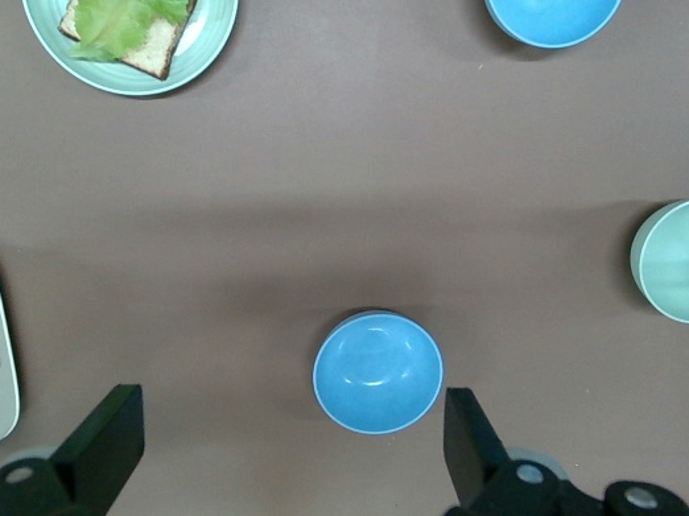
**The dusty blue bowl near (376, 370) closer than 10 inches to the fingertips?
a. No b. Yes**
a.

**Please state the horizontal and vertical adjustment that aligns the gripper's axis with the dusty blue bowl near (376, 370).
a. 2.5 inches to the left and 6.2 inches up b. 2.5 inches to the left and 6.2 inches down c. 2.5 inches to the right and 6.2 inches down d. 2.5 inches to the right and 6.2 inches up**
c.

